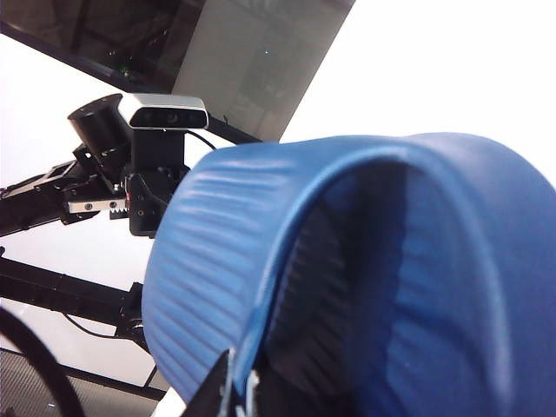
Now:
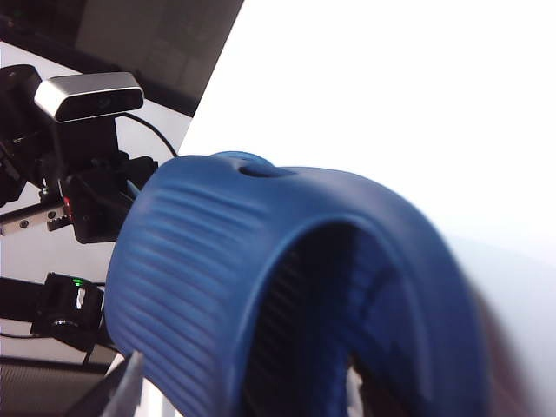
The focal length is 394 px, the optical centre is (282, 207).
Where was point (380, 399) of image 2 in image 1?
on the gripper
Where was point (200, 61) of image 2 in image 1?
[276, 115]
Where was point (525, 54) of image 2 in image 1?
out of view
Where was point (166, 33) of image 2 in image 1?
[248, 90]
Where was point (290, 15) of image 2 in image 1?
[367, 67]
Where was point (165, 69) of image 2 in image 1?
[244, 121]
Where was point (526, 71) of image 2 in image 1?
out of view
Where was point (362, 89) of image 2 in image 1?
[430, 124]
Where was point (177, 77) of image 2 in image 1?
[254, 129]
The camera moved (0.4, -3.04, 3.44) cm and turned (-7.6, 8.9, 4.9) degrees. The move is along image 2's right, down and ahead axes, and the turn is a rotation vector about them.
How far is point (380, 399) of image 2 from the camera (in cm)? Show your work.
Same point in image 1: it moves with the camera, so can't triangulate
Estimated depth ≈ 8.2 cm
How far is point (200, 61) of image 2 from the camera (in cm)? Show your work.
Same point in image 1: (276, 115)
Lens distortion: small
With the camera's turn undone = (276, 115) rotated by (7.6, -8.9, -4.9) degrees = (202, 59)
Parallax in x = 202 - 200 = 2 px, too small to triangulate
Estimated depth ≈ 281.7 cm
